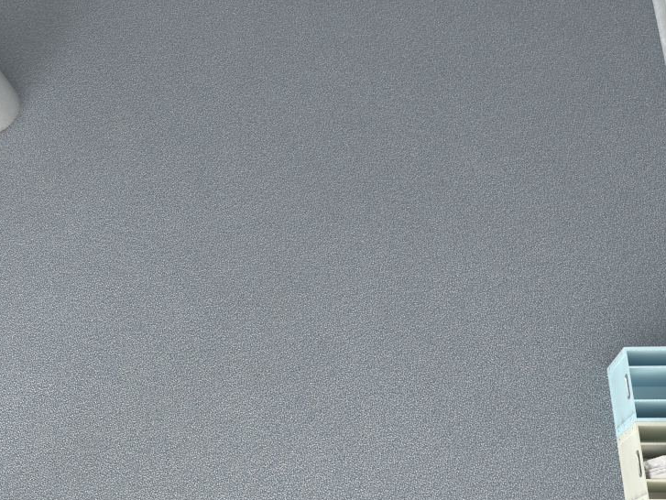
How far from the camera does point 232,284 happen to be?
240cm

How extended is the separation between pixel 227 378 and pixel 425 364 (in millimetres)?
552

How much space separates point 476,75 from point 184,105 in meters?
0.97

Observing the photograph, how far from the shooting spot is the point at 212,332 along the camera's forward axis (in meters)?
2.35

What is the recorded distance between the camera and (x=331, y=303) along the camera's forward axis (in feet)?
7.72

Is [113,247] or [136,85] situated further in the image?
[136,85]

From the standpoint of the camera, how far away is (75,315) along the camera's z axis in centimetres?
240

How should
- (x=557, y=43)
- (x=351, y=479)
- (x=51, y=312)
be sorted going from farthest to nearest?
(x=557, y=43) > (x=51, y=312) > (x=351, y=479)

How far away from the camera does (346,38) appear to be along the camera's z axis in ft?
8.99

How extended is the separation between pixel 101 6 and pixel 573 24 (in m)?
1.65

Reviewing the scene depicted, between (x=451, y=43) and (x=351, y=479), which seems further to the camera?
(x=451, y=43)

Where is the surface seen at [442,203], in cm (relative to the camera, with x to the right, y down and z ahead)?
(33, -14, 245)

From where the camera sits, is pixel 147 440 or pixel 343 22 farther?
pixel 343 22

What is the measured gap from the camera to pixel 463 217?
7.97ft

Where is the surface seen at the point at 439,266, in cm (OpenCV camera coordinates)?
(31, 5, 237)

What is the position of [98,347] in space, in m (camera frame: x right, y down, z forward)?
(-0.68, 0.28, 2.36)

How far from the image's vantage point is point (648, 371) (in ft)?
6.69

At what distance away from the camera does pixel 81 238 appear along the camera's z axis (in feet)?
8.23

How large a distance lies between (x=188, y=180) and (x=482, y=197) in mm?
917

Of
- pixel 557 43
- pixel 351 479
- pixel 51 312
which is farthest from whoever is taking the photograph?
pixel 557 43

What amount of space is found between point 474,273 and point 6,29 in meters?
1.87

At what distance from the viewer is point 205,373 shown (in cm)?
230

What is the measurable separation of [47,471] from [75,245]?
67 cm
